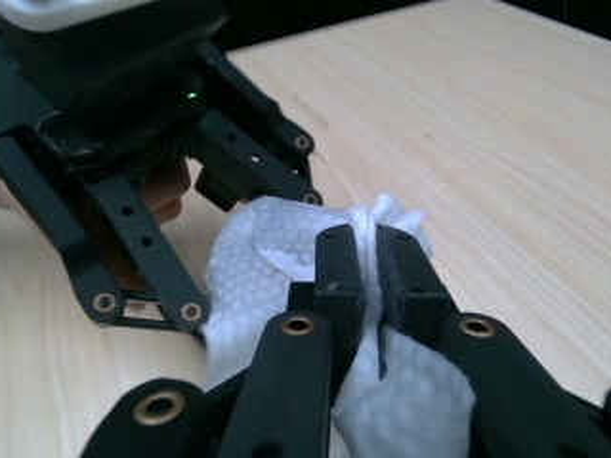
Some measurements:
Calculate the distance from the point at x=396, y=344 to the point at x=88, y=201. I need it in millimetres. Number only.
98
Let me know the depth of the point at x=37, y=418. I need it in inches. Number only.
7.0
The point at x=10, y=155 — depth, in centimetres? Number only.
10.8
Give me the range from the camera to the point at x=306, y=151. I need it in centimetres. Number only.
14.9
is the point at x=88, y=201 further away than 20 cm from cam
no
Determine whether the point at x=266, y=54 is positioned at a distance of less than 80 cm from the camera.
yes
